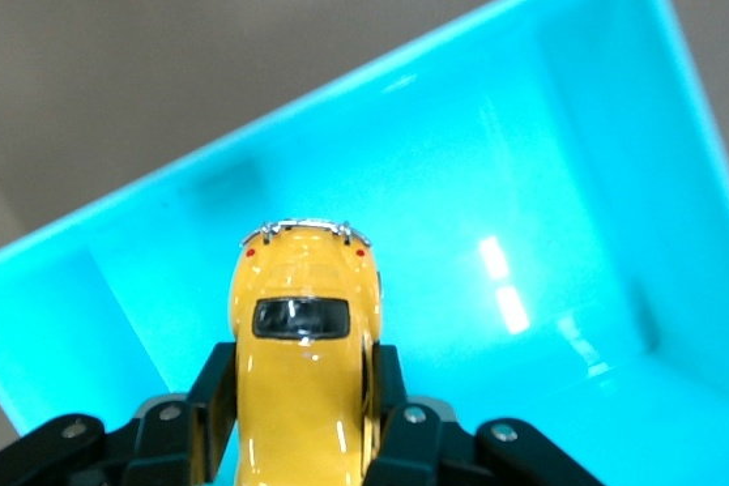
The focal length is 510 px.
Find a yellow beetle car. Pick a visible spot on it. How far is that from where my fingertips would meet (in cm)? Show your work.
Where the fingertips would meet: pixel (308, 374), depth ≈ 16.4 cm
Yellow beetle car: pixel (305, 289), depth ≈ 13.8 cm
Forward = object depth - fingertip depth = 13.8 - 16.4 = -2.6 cm
Right of the fingertips ≈ 0.1 cm
Down from the fingertips ≈ -3.3 cm
Distance = sqrt(forward^2 + right^2 + down^2) = sqrt((-2.6)^2 + 0.1^2 + (-3.3)^2) = 4.2 cm
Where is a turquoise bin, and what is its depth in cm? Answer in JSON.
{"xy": [528, 165], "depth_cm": 30.0}
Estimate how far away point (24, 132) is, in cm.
30.0
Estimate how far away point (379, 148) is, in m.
0.30
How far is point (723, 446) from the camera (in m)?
0.24
